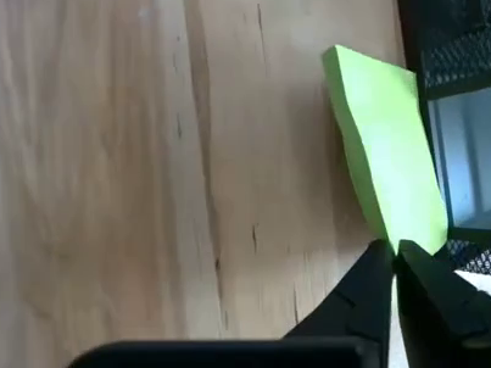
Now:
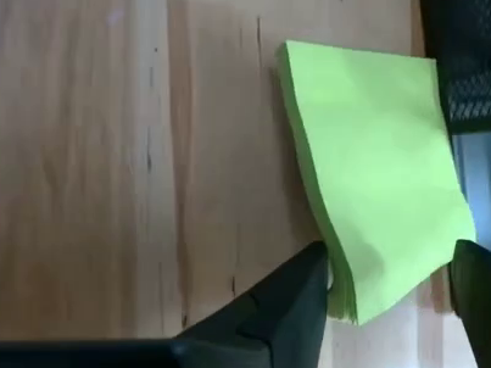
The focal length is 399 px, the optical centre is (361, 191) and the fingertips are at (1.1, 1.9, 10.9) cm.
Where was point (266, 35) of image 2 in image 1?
[266, 20]
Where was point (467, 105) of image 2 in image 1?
[440, 74]
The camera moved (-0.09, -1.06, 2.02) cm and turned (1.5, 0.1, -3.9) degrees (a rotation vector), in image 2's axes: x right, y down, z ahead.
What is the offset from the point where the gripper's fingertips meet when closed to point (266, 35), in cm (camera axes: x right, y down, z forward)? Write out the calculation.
Same point in image 1: (266, 20)
Lens distortion: small
With the camera's turn undone = (266, 20) rotated by (-1.5, -0.1, 3.9) degrees = (278, 26)
Shift in x = 278 − 266 = 12 px
Pixels from centre = 278 − 361 = -83 px
Depth = (focal length × move right − pixels from centre × move ahead) ÷ shift = (399 × (-0.09) − (-83) × 2.02) ÷ 12 = (-35.91 − (-167.66)) ÷ 12 = 131.75 ÷ 12 = 11.0 cm
Right of the camera = (x − centre x) × depth ÷ focal length = (266 − 361) × 11.0 ÷ 399 = -2.6 cm
Down from the camera = (y − centre y) × depth ÷ focal length = (35 − 191) × 11.0 ÷ 399 = -4.3 cm
Offset = (right, down, depth) − fingertips = (-2.6, -4.3, 11.0) − (1.1, 1.9, 10.9) = (-3.7, -6.2, 0.1) cm
Would closing now pinch that exact spot? no
